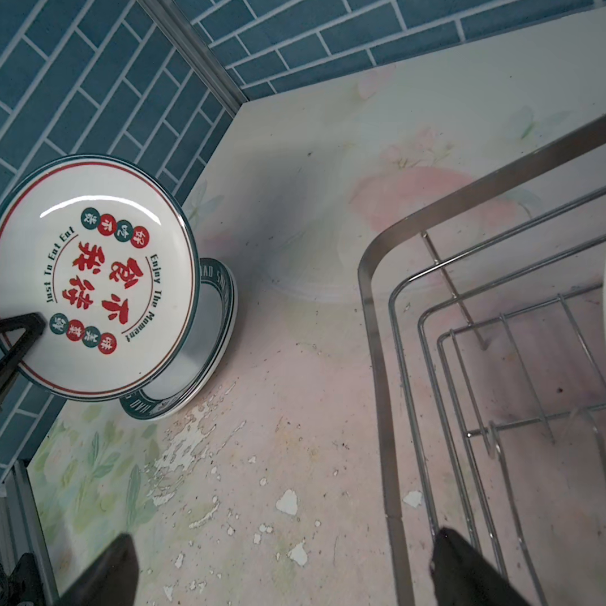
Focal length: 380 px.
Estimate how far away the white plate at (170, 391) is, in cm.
40.3
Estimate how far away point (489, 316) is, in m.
0.266
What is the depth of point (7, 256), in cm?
32.2
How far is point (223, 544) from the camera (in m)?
0.326
